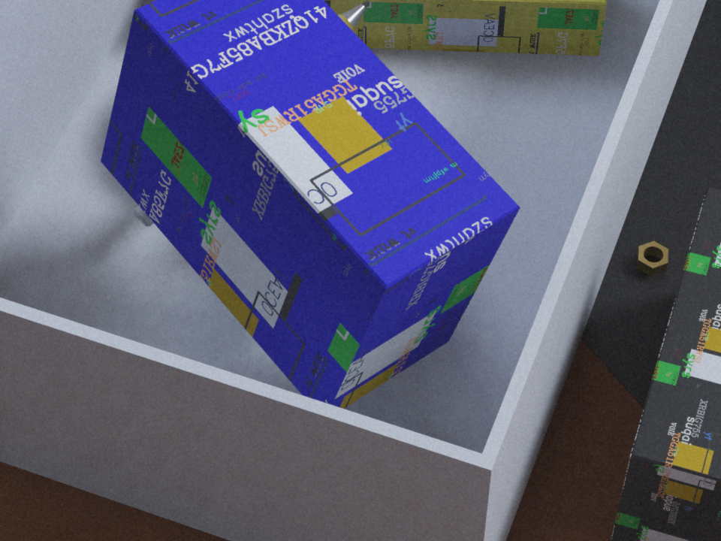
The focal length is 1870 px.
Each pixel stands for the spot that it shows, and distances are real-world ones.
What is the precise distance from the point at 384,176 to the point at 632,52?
264 mm

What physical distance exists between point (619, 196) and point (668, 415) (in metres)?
0.12

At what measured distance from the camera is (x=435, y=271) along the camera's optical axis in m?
0.66

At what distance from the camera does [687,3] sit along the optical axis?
81.7 cm

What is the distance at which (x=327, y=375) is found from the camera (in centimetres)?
69.3

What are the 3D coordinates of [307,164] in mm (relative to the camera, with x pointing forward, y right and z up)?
(659, -19, 37)

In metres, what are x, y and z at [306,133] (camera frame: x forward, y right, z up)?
(0.667, -0.019, 0.049)

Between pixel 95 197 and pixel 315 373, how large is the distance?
18.7cm

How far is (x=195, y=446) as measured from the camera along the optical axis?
689 millimetres

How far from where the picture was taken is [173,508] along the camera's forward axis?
738mm

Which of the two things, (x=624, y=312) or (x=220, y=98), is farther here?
(x=624, y=312)

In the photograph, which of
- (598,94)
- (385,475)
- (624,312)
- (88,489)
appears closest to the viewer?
(385,475)

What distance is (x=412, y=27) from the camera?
877 millimetres

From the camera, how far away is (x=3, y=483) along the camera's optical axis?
0.76 meters

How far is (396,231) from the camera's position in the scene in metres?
0.65

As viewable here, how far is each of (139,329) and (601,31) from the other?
259mm

